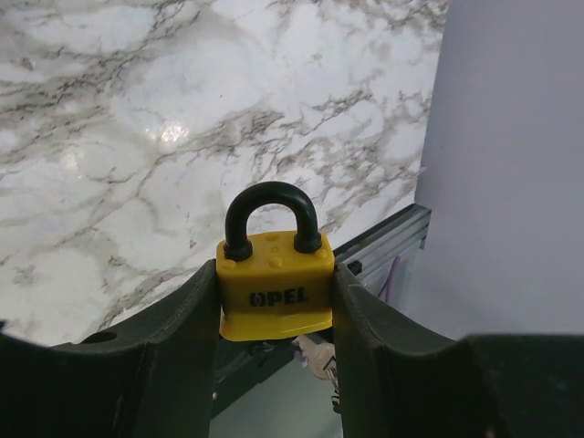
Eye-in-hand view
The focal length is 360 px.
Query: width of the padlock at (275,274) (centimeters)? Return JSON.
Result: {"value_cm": 4.3}
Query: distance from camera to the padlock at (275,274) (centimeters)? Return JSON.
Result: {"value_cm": 12.7}
